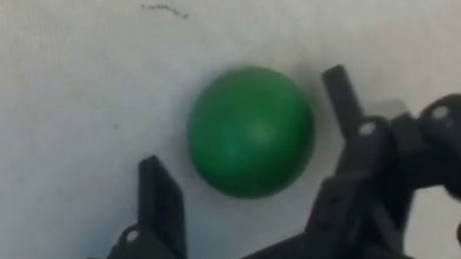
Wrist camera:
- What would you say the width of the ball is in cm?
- About 4.3 centimetres.
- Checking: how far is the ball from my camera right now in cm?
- About 23.5 centimetres.
